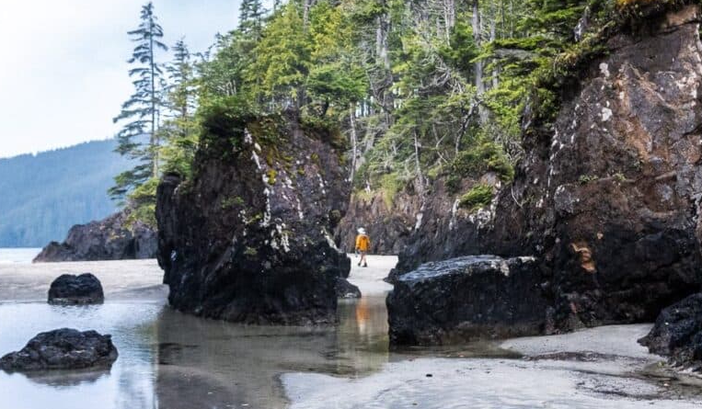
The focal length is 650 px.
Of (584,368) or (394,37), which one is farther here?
(394,37)

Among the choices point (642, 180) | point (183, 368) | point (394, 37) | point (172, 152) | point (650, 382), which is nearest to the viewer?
point (650, 382)

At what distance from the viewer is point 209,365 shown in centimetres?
885

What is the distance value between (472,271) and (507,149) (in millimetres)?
14425

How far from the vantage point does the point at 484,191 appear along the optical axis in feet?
67.5

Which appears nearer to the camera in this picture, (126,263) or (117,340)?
(117,340)

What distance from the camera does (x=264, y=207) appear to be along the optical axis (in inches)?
548

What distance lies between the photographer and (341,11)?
174ft

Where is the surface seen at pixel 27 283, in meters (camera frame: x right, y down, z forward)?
(-10.62, 2.59, 20.97)

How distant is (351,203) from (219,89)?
11.0 meters

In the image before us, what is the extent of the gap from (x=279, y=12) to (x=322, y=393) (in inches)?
2170

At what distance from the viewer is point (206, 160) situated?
16.1 m

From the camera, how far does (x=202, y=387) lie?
24.1ft

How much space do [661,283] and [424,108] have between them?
2782 cm

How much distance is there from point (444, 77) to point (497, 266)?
25.6m

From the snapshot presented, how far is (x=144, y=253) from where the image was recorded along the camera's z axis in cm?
4389

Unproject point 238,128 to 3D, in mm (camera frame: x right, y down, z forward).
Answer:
(-2587, -1760, 14812)

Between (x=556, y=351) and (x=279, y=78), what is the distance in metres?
39.4

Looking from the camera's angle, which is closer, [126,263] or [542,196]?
[542,196]

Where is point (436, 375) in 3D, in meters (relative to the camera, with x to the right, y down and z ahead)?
(0.96, 1.93, 7.29)

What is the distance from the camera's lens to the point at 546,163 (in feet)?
38.9

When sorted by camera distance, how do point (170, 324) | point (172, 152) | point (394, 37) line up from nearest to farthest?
point (170, 324) < point (172, 152) < point (394, 37)

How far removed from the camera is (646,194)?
10.2 meters
